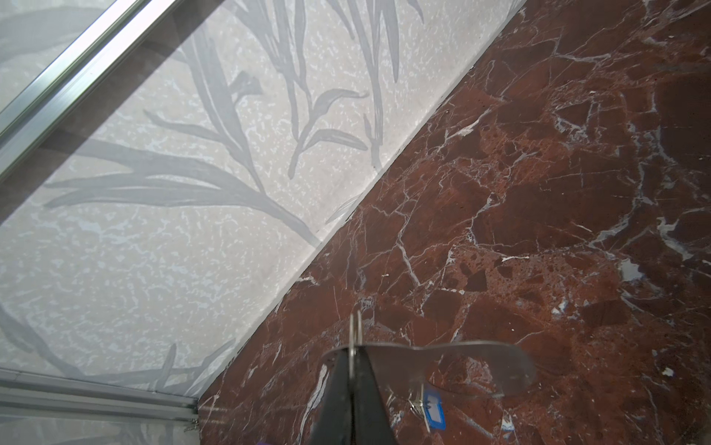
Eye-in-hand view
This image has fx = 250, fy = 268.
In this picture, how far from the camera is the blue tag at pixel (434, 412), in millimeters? 257 millimeters.
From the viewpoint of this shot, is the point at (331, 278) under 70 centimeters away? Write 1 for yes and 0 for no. 1
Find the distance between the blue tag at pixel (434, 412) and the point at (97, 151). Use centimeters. 48.9 centimeters.
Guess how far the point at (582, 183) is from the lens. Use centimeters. 29.3 centimeters.
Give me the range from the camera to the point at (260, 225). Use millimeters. 459 millimeters.
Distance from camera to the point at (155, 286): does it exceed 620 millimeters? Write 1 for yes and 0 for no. 0
